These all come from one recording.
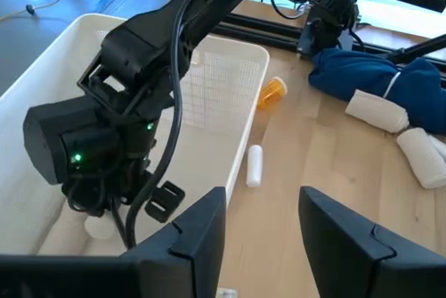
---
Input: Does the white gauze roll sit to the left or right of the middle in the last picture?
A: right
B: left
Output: A: right
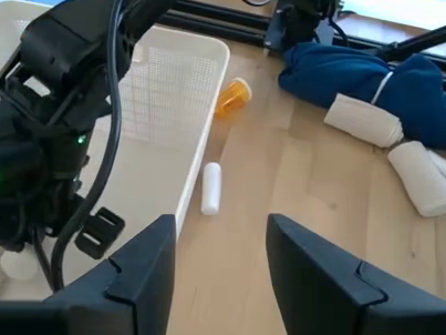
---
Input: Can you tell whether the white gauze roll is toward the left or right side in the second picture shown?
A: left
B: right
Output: B: right
